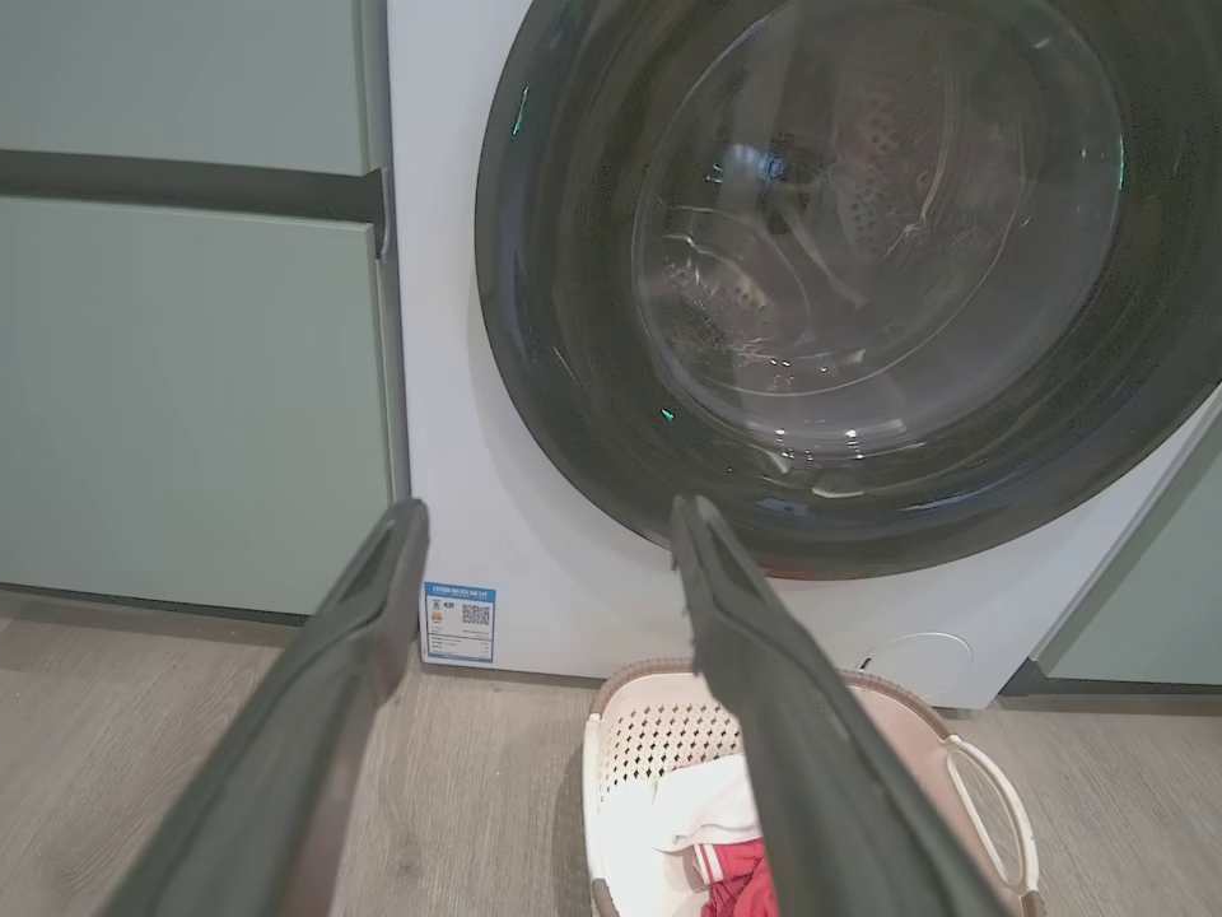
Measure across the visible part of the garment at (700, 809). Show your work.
True span: about 6.7 cm
Edge pixels: (691, 766), (708, 843)
Span in pixels = sqrt((708 - 691)^2 + (843 - 766)^2) = 79 px
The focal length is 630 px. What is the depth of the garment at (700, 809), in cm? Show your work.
Depth = focal length * true span / span in pixels = 630 * 6.7 / 79 = 53.4 cm
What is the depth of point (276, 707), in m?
0.070
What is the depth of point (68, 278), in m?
0.437
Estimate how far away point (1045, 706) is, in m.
0.703
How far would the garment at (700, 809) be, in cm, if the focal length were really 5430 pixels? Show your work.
Depth = focal length * true span / span in pixels = 5430 * 6.7 / 79 = 460.5 cm
